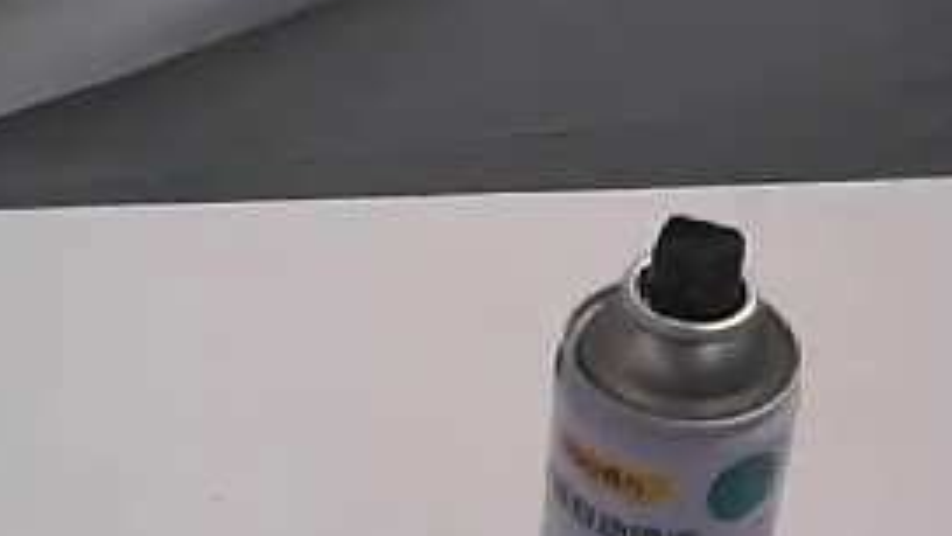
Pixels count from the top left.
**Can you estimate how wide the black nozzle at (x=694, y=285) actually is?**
2.2 centimeters.

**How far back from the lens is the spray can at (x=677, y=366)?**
38.9 centimeters.

